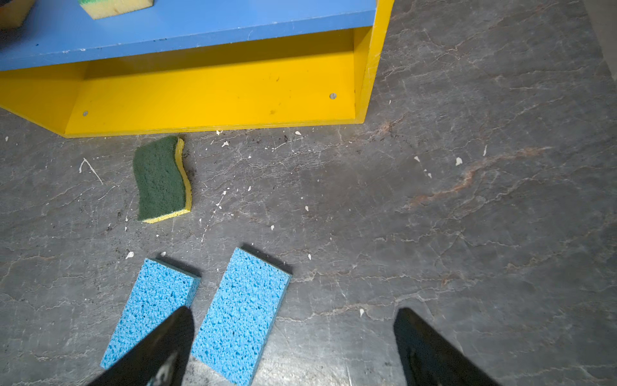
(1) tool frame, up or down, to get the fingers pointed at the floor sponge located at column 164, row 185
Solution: Down
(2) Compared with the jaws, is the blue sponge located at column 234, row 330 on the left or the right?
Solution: Left
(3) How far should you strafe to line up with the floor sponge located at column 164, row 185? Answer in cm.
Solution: Left 18.6 centimetres
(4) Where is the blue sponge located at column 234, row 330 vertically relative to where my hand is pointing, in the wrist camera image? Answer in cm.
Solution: Down 15.0 centimetres
